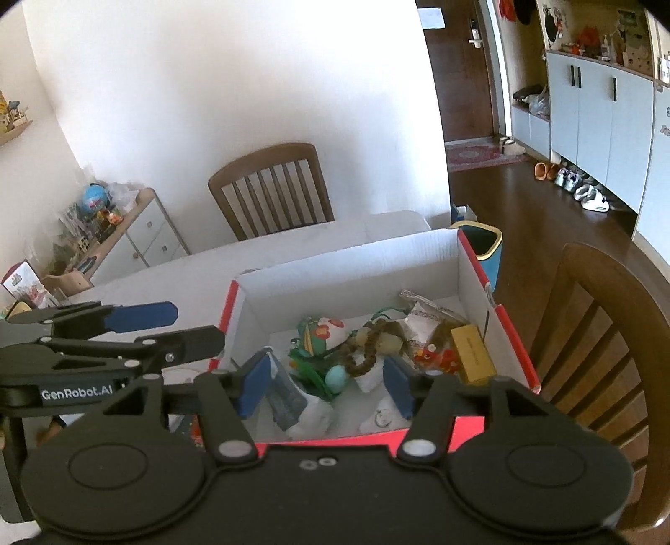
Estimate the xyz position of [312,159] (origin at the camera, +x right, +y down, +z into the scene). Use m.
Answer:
(-0.057, -0.472, 1.104)

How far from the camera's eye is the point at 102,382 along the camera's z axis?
100mm

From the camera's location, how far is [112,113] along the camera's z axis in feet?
3.21

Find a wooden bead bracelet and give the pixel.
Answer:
(369, 356)

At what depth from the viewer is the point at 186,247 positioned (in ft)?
4.81

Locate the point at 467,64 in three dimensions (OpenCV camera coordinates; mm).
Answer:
(1279, -2014, 2098)

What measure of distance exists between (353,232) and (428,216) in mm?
956

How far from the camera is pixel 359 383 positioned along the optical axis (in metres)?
0.33

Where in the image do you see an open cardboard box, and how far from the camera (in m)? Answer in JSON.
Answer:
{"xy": [347, 268], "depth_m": 0.372}

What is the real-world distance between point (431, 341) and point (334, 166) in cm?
107.1

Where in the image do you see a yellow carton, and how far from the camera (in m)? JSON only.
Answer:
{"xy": [473, 352], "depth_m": 0.296}

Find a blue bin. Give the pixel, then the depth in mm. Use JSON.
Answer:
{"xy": [485, 247], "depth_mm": 1170}

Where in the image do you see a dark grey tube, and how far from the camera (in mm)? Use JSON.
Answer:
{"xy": [287, 398], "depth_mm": 296}

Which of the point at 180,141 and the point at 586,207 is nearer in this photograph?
the point at 180,141

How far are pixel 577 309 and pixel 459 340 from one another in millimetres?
1200

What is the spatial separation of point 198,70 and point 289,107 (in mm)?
410

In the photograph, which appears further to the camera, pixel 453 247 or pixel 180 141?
pixel 180 141

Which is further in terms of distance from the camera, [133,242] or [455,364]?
[133,242]

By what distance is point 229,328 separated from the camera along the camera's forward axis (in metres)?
0.33

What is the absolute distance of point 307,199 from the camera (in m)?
1.24

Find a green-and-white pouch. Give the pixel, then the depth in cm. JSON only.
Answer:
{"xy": [322, 335], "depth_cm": 35.4}

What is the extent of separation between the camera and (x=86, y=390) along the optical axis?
3.77 inches

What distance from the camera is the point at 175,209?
1.33 metres
